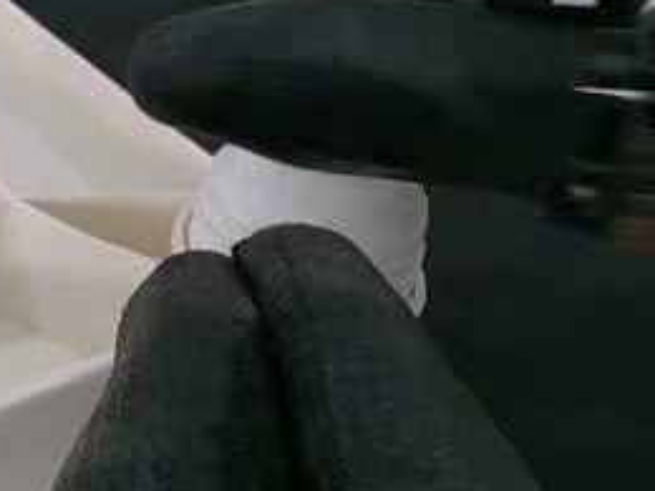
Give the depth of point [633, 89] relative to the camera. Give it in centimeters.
14.8 cm.
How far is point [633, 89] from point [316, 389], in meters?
0.094 m.
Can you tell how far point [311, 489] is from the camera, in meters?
0.065 m.
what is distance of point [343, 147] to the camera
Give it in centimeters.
15.7 cm.
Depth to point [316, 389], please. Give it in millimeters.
70 mm.
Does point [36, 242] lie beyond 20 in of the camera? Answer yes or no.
No.
